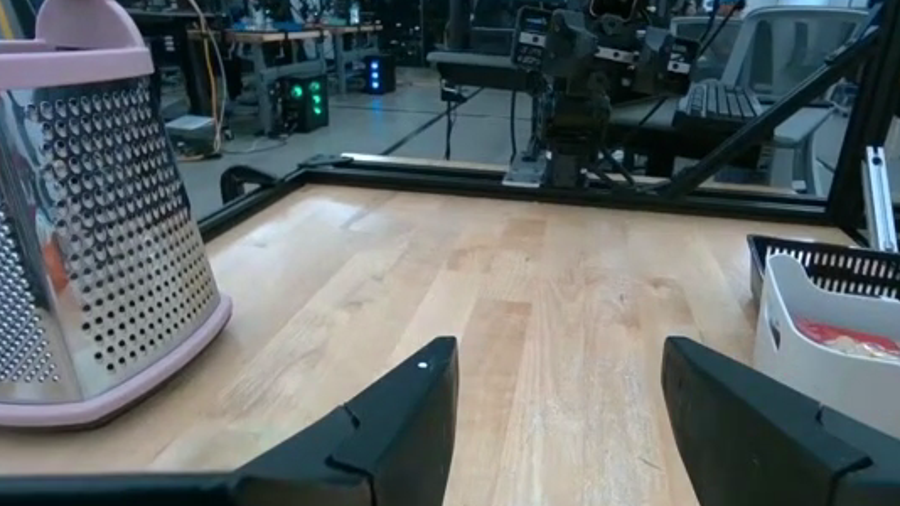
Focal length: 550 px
remaining fingertip advance to the red popcorn packet at <880, 344>: 0.227 m.
the red popcorn packet at <880, 344> L-R distance from jaws: 0.239 m right.
